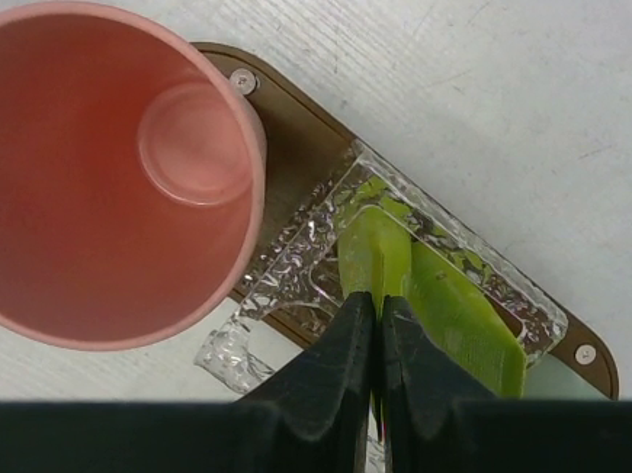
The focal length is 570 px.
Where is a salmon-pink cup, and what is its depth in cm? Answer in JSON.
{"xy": [93, 154], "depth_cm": 22.3}
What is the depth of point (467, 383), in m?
0.088
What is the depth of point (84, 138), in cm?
21.4
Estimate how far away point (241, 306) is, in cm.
20.1
